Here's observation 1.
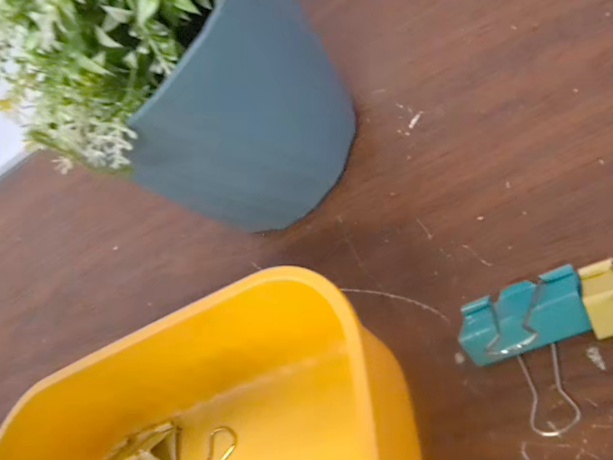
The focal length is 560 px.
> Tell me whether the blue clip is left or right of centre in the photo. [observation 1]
Right
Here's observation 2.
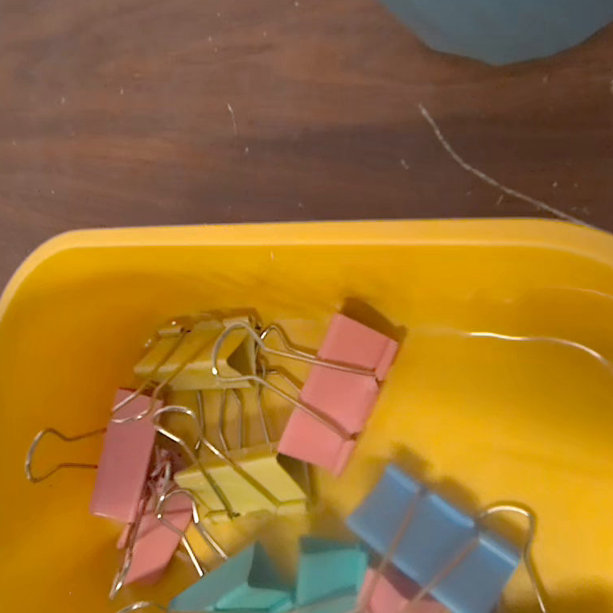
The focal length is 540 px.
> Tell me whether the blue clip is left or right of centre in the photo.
Right
